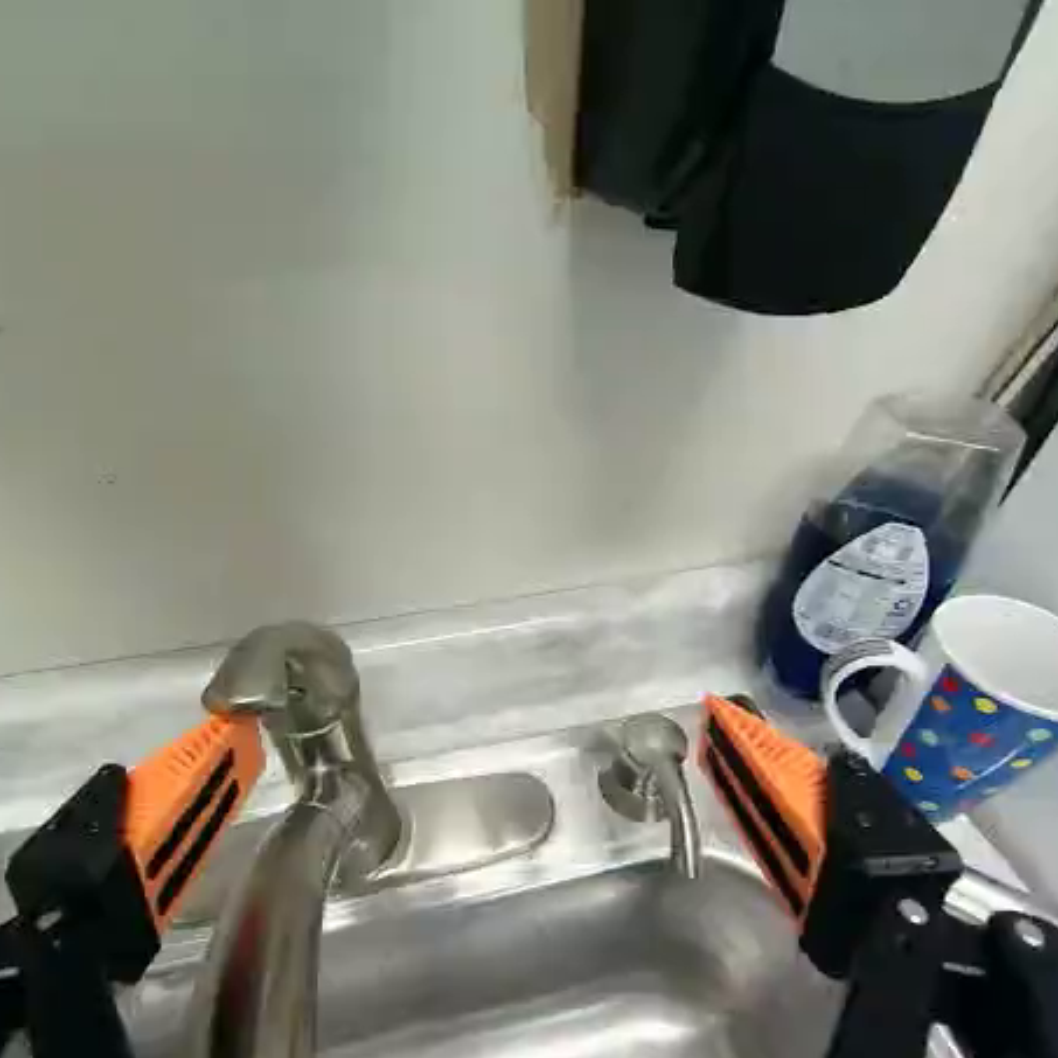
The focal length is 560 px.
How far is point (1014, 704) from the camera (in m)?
0.27
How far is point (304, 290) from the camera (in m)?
0.24
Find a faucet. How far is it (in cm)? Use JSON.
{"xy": [248, 1056], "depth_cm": 13.0}
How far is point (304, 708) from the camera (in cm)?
24.3
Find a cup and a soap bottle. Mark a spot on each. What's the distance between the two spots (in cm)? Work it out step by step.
Cup: at (1005, 678), depth ≈ 29.1 cm
Soap bottle: at (881, 543), depth ≈ 31.9 cm
Offset across the image ≈ 8.8 cm
Depth offset = 31.9 − 29.1 = 2.8 cm
Straight-line distance = √(offset across the image² + depth offset²) = √(8.8² + 2.8²) = 9.2 cm
